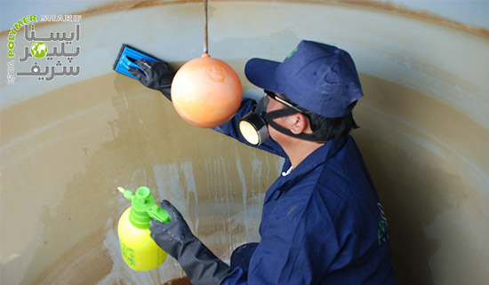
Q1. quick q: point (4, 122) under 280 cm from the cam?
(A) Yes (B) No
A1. A

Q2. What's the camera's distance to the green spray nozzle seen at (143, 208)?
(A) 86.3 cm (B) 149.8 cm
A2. B

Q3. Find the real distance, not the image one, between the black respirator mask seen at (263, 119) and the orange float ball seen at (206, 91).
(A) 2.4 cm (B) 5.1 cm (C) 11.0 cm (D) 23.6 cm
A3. D

